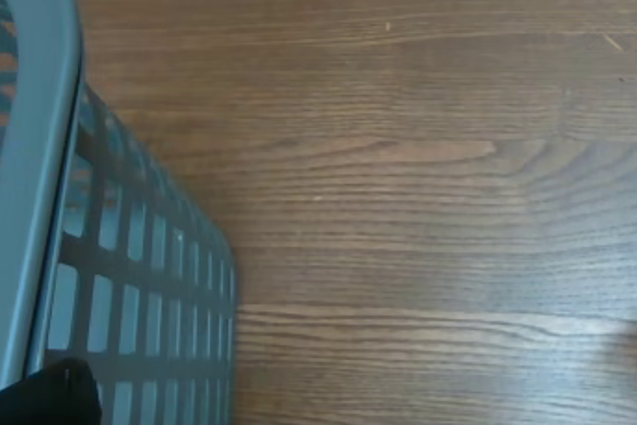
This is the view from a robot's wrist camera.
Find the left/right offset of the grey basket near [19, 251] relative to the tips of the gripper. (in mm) 96 to the left
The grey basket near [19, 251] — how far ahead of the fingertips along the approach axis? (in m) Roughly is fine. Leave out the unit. 0.05
